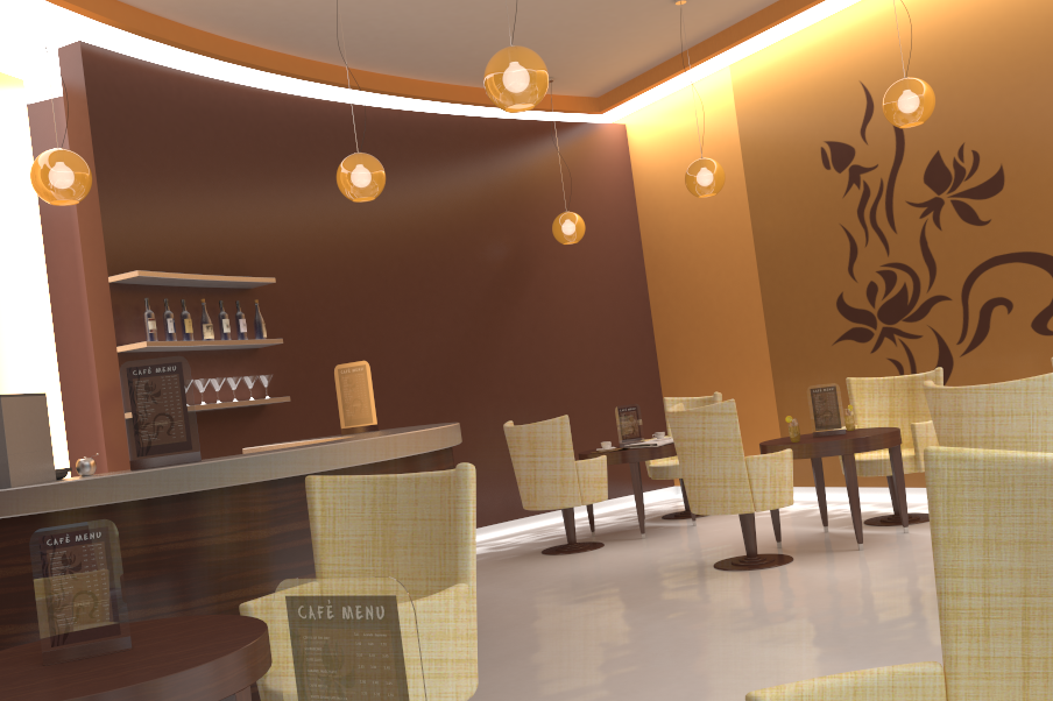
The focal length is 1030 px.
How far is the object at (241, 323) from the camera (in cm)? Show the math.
Opposite edges: (238, 301), (242, 340)
Actual size ≈ 27.5 cm
Size in the image = √((242 − 238)² + (340 − 301)²) = 39 px
Depth = focal length × actual size ÷ size in the image = 1030 × 27.5 ÷ 39 = 726.3 cm
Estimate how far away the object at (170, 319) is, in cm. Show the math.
Opposite edges: (166, 298), (170, 341)
Actual size ≈ 28.2 cm
Size in the image = √((170 − 166)² + (341 − 298)²) = 43 px
Depth = focal length × actual size ÷ size in the image = 1030 × 28.2 ÷ 43 = 675.5 cm
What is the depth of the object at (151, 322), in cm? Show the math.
Opposite edges: (147, 297), (153, 341)
Actual size ≈ 28.4 cm
Size in the image = √((153 − 147)² + (341 − 297)²) = 44 px
Depth = focal length × actual size ÷ size in the image = 1030 × 28.4 ÷ 44 = 664.8 cm
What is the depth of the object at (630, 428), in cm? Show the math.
Opposite edges: (626, 406), (632, 443)
Actual size ≈ 30.4 cm
Size in the image = √((632 − 626)² + (443 − 406)²) = 37 px
Depth = focal length × actual size ÷ size in the image = 1030 × 30.4 ÷ 37 = 846.3 cm
